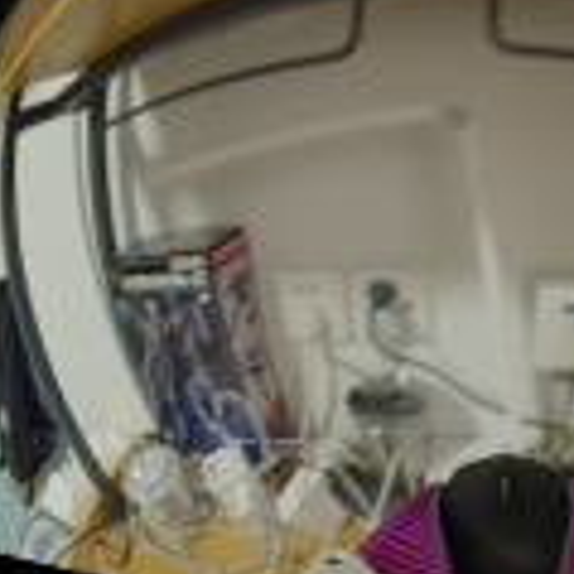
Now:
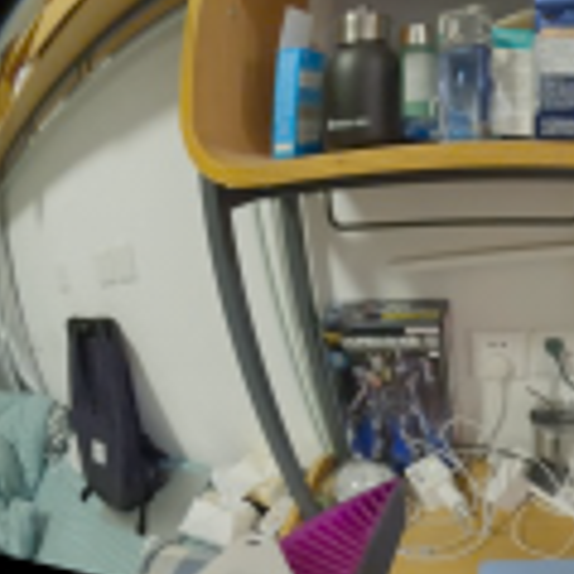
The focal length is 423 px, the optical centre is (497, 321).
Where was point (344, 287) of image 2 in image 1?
[146, 219]
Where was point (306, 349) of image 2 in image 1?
[110, 296]
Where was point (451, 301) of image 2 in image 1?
[245, 228]
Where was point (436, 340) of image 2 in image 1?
[205, 277]
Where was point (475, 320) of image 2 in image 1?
[275, 254]
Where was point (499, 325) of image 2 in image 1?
[306, 261]
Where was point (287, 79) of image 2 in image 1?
out of view
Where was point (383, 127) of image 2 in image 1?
out of view
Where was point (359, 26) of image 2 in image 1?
out of view
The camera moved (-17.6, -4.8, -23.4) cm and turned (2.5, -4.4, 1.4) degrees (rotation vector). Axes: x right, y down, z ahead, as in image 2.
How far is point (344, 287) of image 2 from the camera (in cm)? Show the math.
Match in image 1: (146, 219)
Lens distortion: too large to triangulate
Depth ≈ 65.5 cm
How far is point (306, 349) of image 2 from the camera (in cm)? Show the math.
Match in image 1: (110, 296)
Lens distortion: too large to triangulate
Depth ≈ 65.4 cm
